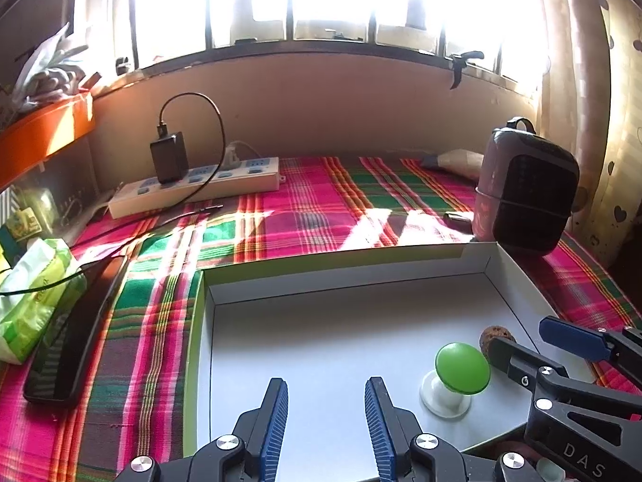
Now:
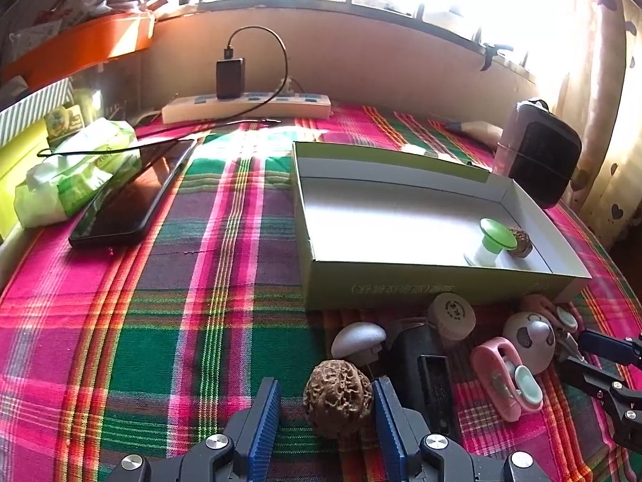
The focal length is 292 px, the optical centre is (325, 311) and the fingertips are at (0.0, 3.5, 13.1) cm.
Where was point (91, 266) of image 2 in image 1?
[44, 427]
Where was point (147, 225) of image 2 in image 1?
[78, 388]
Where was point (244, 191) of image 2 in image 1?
[164, 335]
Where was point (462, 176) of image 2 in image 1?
[429, 258]
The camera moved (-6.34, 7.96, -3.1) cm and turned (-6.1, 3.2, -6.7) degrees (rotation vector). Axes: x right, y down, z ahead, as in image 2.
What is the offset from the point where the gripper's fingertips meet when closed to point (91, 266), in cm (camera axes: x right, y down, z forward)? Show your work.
In image 1: (44, 427)
Lens distortion: too large to triangulate
Estimated depth ≈ 15.3 cm
Right of the camera ≈ -16.3 cm
Down from the camera ≈ -3.1 cm
From the fingertips = (right, down, depth) − fingertips = (-16.3, -3.1, 15.3) − (0.0, 3.5, 13.1) = (-16.3, -6.6, 2.2) cm
Between the fingers? no
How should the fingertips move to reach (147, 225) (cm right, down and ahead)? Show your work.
In image 1: (78, 388)
Lens distortion: too large to triangulate
Estimated depth ≈ 17.2 cm
Right of the camera ≈ -12.5 cm
Down from the camera ≈ -6.0 cm
From the fingertips = (right, down, depth) − fingertips = (-12.5, -6.0, 17.2) − (0.0, 3.5, 13.1) = (-12.5, -9.5, 4.1) cm
Between the fingers? no
